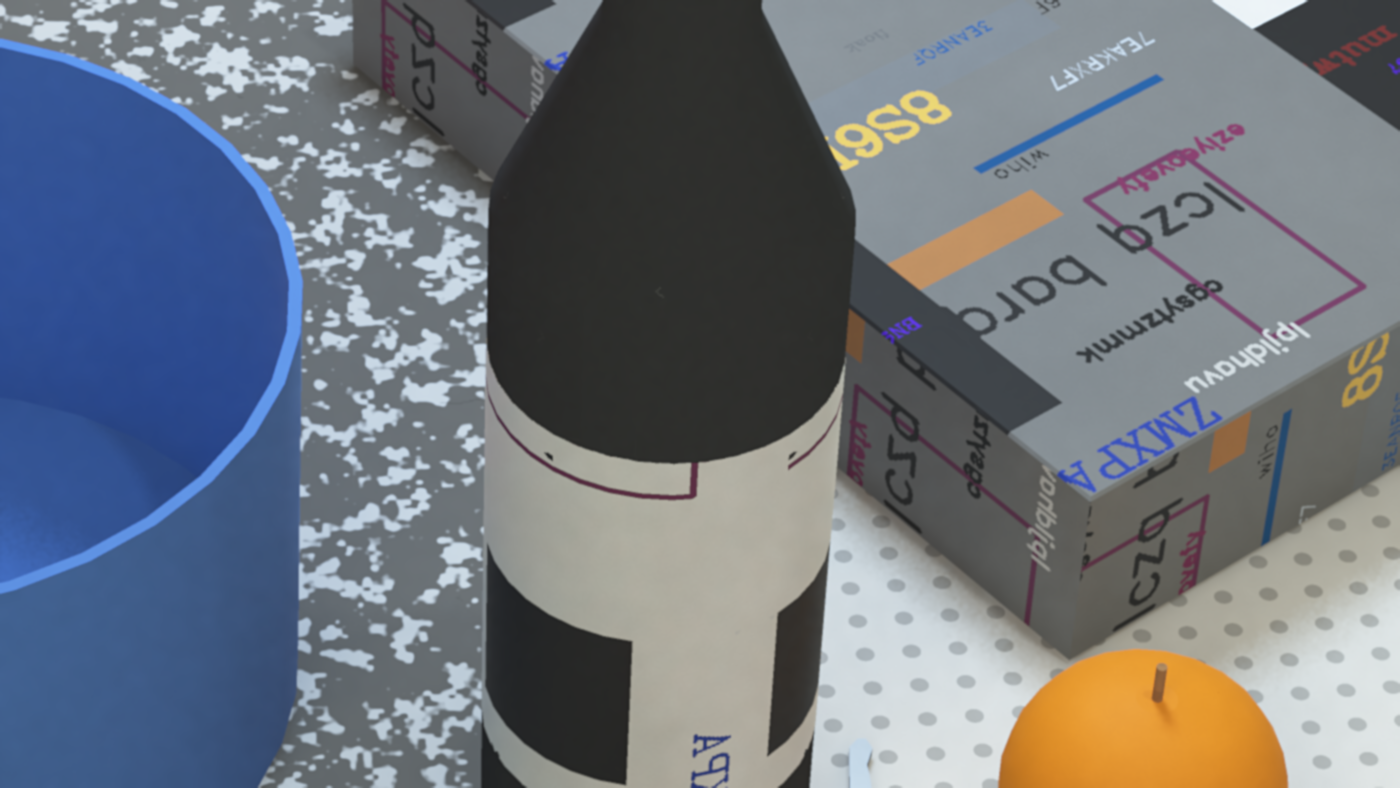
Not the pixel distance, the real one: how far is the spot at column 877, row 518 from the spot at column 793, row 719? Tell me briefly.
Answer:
Looks like 0.143 m.
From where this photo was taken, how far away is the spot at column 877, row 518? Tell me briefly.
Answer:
About 1.154 m from the camera.
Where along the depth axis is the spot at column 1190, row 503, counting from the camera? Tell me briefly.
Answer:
Approximately 1.114 m.
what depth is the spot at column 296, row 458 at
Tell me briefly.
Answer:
It's 1.044 m away.
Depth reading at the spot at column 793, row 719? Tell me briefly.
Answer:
Approximately 1.019 m.
